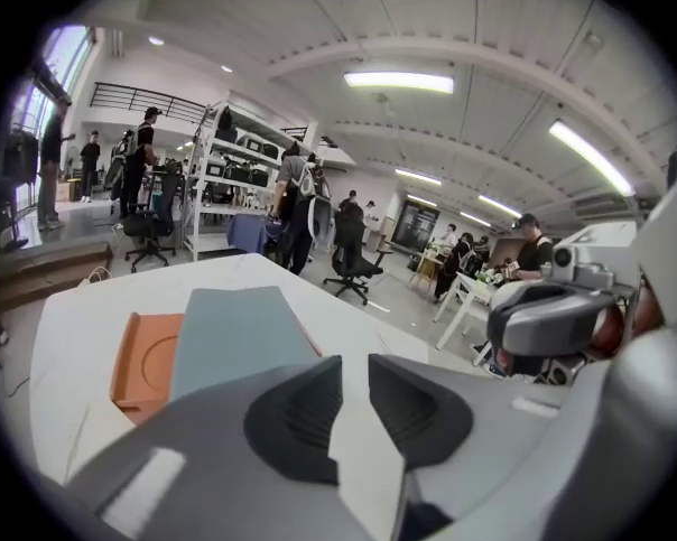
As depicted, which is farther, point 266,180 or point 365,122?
point 365,122

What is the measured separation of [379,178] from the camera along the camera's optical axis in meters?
4.82

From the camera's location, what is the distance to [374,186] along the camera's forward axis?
491.2 cm

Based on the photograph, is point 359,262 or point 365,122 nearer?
point 359,262

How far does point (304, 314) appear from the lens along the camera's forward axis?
1.340ft

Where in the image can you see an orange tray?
(145, 358)

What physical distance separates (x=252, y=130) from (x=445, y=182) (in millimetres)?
4806

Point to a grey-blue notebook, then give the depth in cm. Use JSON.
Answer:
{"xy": [229, 336], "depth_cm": 18.2}

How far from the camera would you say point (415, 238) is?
552.7cm

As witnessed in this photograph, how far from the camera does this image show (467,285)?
4.759 feet

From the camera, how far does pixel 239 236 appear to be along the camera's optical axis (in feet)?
5.89

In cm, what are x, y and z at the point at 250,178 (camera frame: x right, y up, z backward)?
(-122.1, 126.8, -204.7)

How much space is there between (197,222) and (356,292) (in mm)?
2096

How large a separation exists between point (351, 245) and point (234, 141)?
1961 millimetres

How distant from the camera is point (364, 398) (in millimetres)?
235

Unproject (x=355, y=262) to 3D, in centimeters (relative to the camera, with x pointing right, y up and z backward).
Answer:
(18.8, 8.6, -181.4)

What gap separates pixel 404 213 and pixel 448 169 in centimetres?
231.9

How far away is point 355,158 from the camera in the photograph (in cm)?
437.0

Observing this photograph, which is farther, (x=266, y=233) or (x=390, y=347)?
(x=266, y=233)
